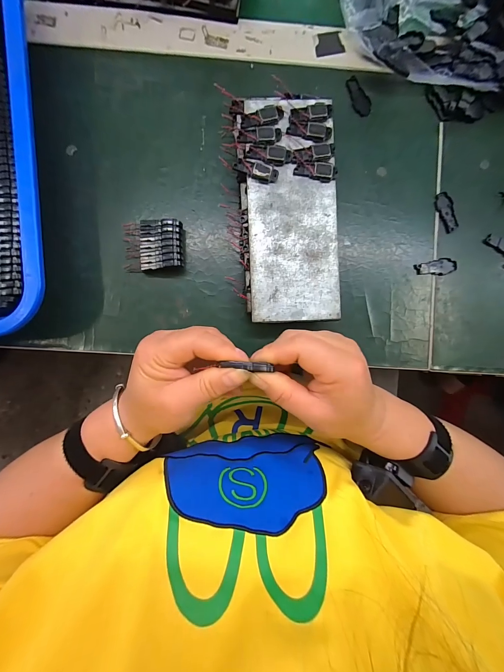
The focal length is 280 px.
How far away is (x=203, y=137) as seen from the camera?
0.280m

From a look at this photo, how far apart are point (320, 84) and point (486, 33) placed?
16.9cm

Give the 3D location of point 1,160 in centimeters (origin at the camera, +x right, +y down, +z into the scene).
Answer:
(-21.3, -14.9, 24.2)

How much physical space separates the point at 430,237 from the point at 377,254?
57 mm

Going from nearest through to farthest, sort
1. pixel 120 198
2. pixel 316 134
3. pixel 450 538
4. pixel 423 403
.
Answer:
pixel 450 538 → pixel 316 134 → pixel 120 198 → pixel 423 403

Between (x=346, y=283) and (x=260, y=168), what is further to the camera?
(x=346, y=283)

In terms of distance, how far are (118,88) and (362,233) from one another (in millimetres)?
278

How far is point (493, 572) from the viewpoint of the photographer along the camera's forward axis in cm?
19.3

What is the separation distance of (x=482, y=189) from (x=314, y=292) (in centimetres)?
21.5

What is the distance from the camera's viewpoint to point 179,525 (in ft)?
0.632

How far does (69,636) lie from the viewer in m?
0.143

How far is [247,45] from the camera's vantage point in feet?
0.919

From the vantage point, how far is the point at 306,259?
25.3 cm

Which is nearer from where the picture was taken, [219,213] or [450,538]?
[450,538]

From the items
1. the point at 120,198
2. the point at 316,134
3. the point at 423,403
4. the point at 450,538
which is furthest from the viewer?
the point at 423,403

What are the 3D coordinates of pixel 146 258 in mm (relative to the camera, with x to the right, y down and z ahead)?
(-97, -72, 264)

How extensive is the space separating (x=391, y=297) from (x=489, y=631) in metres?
0.240

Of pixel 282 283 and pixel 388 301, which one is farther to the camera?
pixel 388 301

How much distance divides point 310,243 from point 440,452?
0.682 ft

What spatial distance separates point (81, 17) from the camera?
0.907 ft

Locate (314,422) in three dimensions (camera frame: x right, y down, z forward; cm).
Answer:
(4.4, 6.1, 20.1)

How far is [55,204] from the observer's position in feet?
0.881

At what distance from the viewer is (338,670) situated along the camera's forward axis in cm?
14.3
